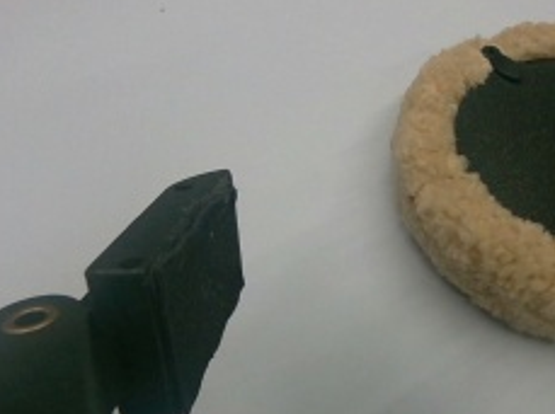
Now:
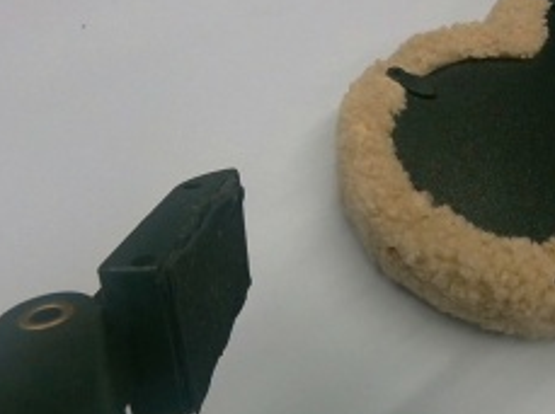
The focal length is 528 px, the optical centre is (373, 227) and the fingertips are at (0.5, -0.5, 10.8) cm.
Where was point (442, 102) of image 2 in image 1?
[523, 88]
